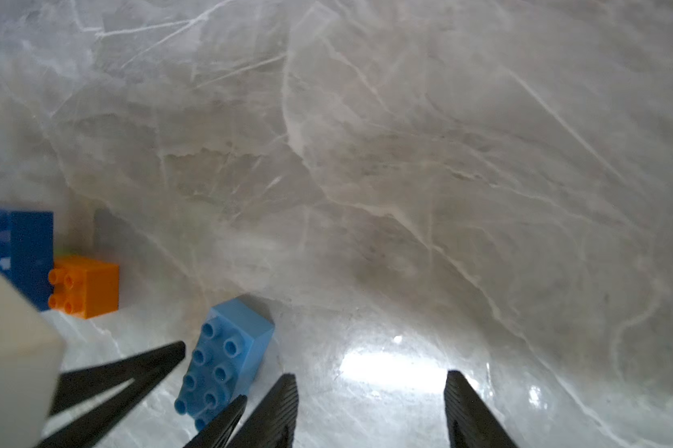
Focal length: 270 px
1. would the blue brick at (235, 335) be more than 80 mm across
No
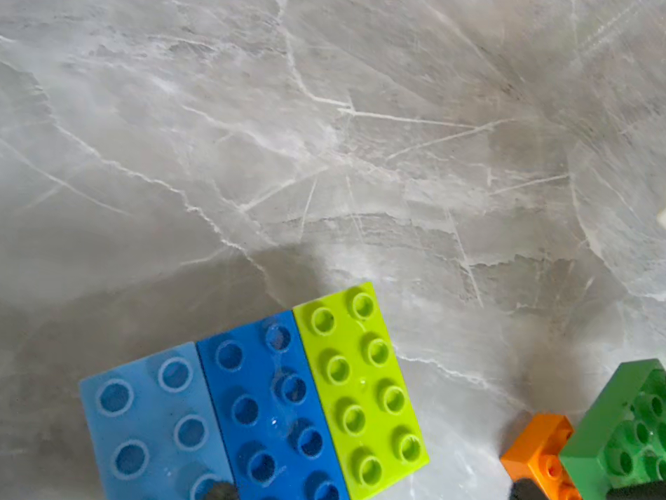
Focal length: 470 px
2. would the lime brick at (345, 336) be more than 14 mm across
Yes
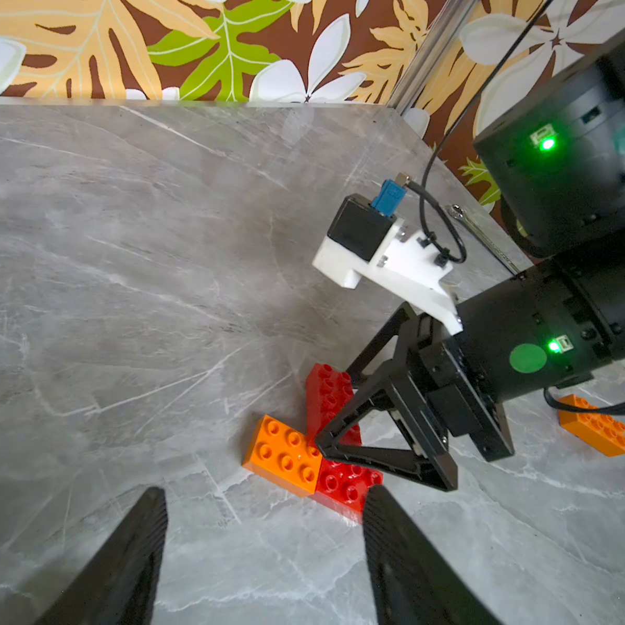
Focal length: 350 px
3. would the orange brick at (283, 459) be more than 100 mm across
No
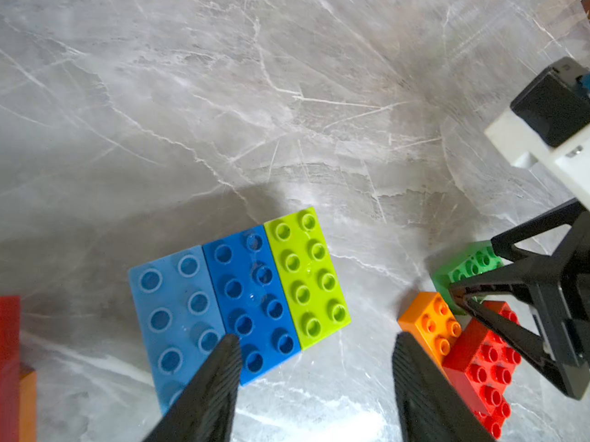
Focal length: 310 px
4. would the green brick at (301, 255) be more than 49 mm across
No
